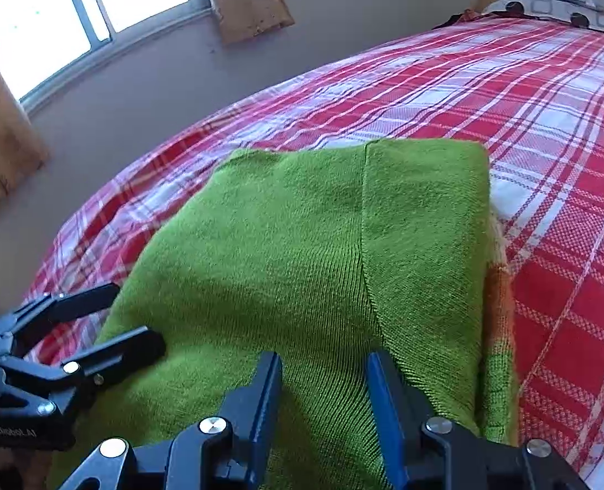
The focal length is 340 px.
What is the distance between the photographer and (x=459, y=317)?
94mm

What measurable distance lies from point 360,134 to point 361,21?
1.547 meters

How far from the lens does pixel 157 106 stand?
1.198 meters

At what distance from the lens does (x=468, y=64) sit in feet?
1.265

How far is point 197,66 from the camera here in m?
1.215

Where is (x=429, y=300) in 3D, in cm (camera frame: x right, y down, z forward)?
(3.9, 1.7, 9.9)

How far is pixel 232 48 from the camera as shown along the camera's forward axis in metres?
1.243

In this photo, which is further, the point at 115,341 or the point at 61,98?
the point at 61,98

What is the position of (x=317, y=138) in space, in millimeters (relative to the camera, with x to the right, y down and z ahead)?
(14, -103, 317)

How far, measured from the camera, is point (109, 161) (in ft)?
3.830

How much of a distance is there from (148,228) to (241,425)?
0.261m

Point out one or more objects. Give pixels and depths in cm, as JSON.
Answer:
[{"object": "garment", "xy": [308, 251], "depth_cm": 12.9}]

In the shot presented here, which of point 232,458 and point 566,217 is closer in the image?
point 232,458

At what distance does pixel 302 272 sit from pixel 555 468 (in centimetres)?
10.1

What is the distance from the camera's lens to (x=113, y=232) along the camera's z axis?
1.058ft

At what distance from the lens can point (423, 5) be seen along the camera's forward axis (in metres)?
1.527

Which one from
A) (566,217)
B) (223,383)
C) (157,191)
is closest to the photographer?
(223,383)

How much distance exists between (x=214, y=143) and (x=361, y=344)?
1.239 ft
